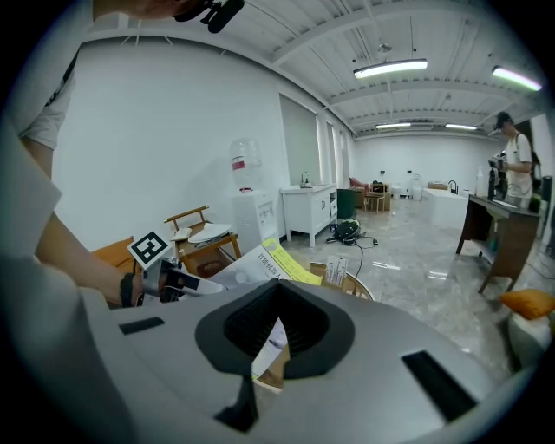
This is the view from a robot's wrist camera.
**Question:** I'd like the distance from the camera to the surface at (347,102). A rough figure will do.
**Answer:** 2.7 m

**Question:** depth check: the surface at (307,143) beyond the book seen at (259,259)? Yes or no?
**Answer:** Yes

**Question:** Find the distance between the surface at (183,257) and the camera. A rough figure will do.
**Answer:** 0.4 m

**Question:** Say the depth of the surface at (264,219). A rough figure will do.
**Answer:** 1.2 m

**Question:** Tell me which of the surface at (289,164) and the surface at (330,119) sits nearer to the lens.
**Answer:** The surface at (289,164)

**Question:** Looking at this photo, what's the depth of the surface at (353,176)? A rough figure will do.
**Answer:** 4.9 m

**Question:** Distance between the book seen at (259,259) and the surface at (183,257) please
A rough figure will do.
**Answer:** 0.4 m

